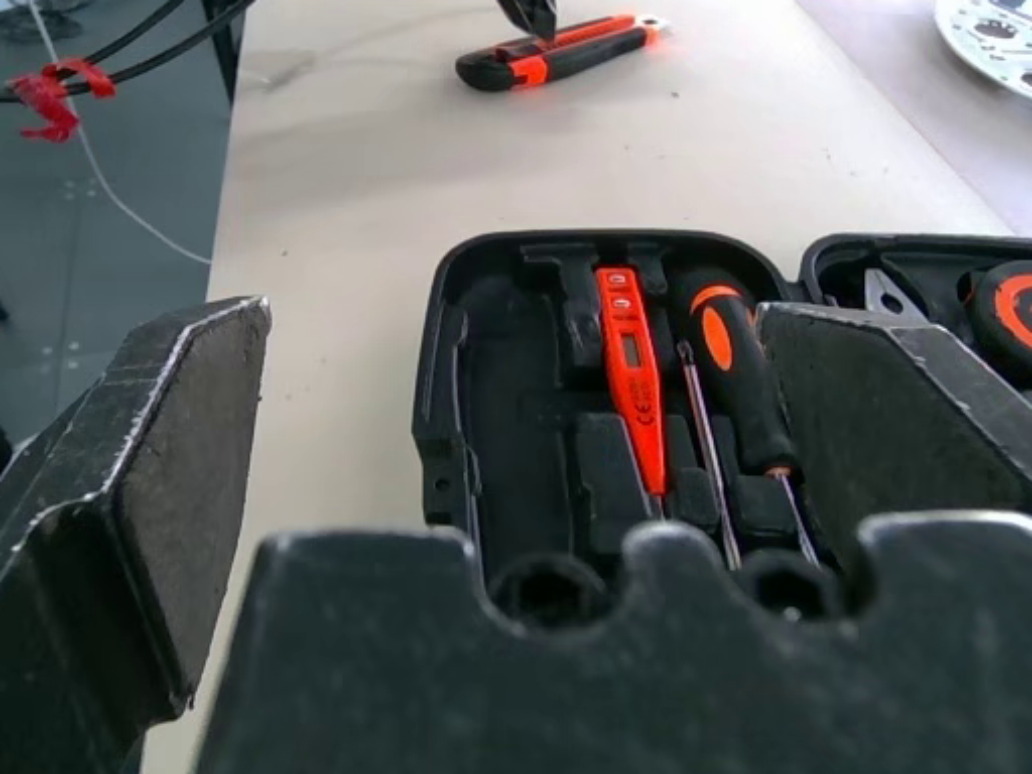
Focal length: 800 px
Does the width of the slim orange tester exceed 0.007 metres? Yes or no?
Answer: yes
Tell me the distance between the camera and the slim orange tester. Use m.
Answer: ~0.281 metres
